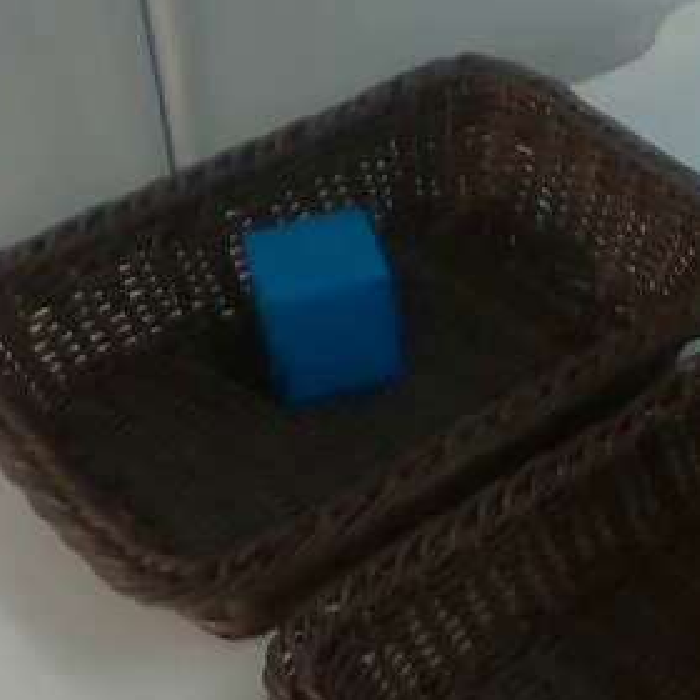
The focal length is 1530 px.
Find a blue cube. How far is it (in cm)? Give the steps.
Location: (318, 273)
Endpoints: (305, 218), (346, 391)
Apparent size = √((346 − 305)² + (391 − 218)²) = 178 px
Physical size ≈ 6.9 cm
Distance from the camera = focal length × physical size / apparent size = 1530 × 6.9 / 178 = 59.3 cm
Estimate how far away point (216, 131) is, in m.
0.714
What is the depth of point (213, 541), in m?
0.559
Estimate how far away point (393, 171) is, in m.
0.666
